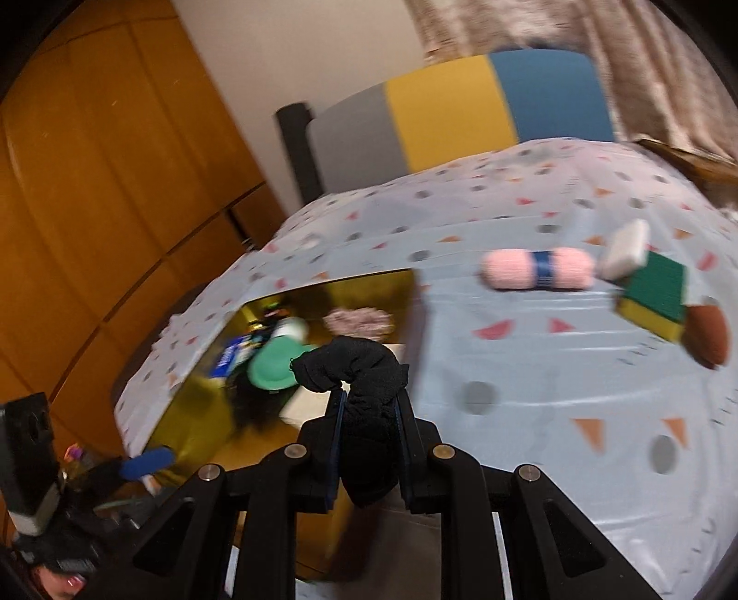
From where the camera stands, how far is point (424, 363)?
252 mm

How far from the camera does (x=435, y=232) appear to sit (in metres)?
0.440

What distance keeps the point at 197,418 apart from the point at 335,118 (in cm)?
107.1

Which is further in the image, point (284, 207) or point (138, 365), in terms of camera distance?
point (284, 207)

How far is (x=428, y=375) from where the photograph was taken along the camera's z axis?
0.791ft

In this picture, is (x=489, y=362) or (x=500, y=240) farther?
(x=500, y=240)

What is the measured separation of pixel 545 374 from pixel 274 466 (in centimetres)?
21.3

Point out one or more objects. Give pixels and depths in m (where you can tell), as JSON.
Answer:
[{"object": "black sock", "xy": [364, 374], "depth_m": 0.102}, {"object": "brown sponge", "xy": [708, 333]}, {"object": "green-yellow sponge", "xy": [654, 295]}, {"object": "pink rolled towel", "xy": [537, 267], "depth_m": 0.248}, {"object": "wooden cabinet", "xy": [115, 184]}, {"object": "gold box", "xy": [369, 286], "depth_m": 0.313}]

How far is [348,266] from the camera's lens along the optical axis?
45.6cm

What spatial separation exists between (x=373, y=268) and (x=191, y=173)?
45.31 inches

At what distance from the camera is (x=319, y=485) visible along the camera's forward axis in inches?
2.57

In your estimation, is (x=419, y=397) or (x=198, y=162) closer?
(x=419, y=397)

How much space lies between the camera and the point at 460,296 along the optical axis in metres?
0.301

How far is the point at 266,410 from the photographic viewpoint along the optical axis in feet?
0.898

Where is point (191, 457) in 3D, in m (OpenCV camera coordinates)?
(-0.212, 0.163, 0.267)

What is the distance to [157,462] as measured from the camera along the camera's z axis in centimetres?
16.6

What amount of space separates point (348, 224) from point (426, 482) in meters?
0.617

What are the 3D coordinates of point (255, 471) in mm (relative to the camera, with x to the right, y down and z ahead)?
(-32, 42, 68)
